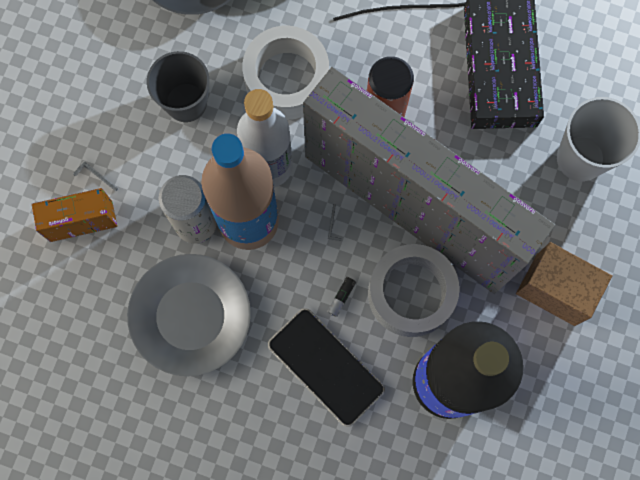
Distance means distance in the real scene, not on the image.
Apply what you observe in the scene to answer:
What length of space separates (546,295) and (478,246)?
12.4 centimetres

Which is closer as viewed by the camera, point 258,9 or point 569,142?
point 569,142

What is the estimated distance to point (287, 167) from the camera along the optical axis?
1210mm

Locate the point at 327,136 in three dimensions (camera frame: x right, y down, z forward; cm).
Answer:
(0.8, -11.7, 111.3)

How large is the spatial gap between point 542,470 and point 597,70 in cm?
51.8

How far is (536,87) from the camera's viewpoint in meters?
1.239

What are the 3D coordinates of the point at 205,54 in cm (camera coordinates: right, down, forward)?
(-15.0, -24.3, 129.1)

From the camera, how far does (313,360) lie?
3.933 ft

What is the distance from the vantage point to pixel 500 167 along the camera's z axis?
125.9 centimetres

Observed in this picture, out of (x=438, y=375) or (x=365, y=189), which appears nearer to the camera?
(x=438, y=375)

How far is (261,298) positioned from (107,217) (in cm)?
21.2

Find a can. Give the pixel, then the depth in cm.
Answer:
(187, 208), 110.9 cm

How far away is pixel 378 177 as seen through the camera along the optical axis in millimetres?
1119

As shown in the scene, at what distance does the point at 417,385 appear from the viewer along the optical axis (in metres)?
1.147

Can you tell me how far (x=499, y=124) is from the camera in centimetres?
125.4

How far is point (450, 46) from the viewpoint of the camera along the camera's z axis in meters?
1.294

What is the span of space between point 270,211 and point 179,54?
0.245m

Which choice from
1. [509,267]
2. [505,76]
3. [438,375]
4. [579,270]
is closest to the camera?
[438,375]
